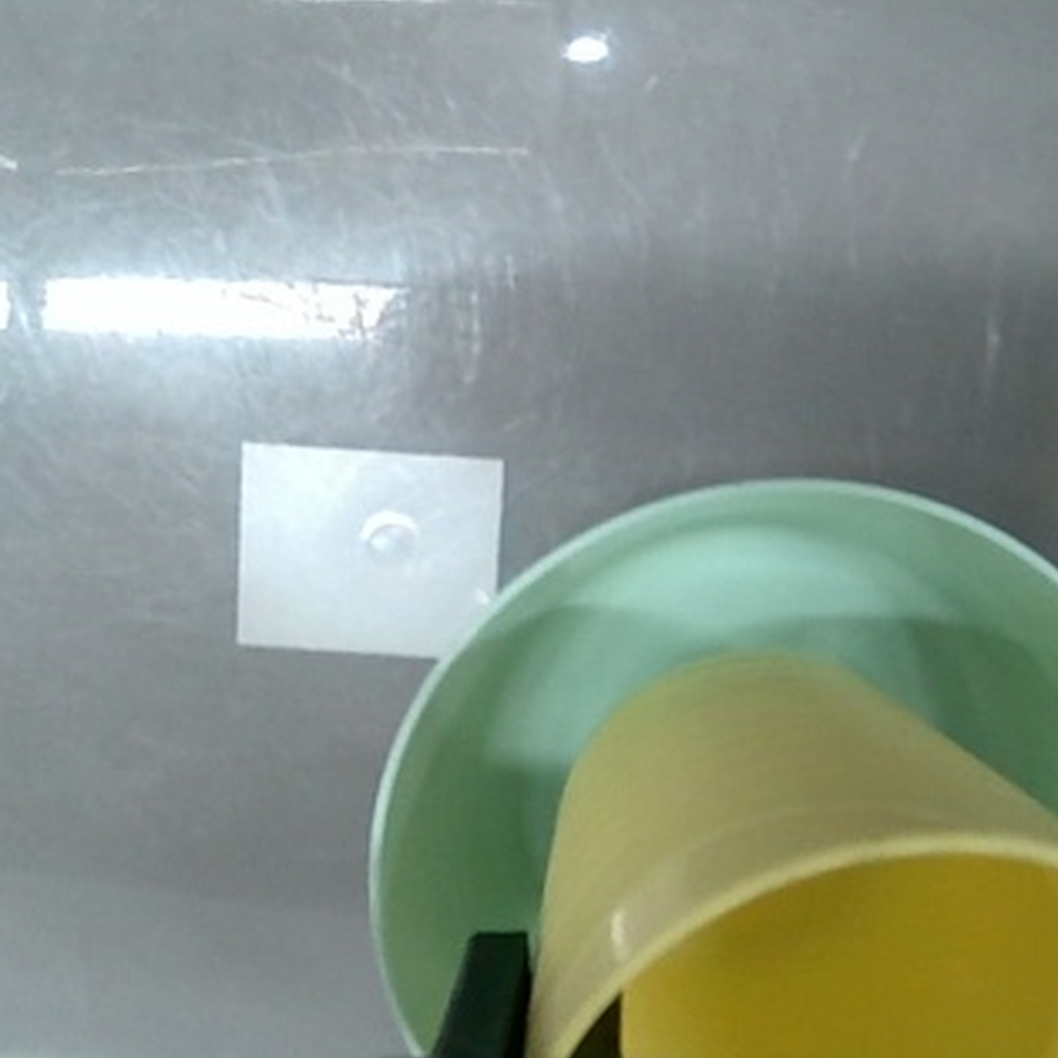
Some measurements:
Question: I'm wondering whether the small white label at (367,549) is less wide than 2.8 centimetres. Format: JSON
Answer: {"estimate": false}

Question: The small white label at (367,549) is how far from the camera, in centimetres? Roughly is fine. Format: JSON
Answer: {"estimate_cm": 23}

